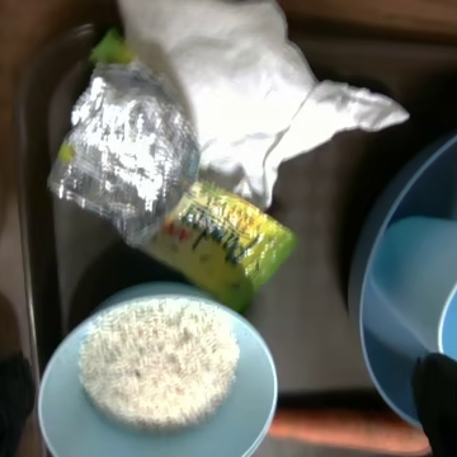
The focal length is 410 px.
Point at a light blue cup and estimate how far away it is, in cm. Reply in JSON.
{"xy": [80, 432], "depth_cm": 22.6}
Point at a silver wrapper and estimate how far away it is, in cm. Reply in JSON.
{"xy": [125, 175], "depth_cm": 20.6}
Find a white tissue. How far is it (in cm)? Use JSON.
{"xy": [265, 113], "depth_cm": 21.0}
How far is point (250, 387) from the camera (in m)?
0.238
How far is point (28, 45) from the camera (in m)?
0.198
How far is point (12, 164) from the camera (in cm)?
20.9
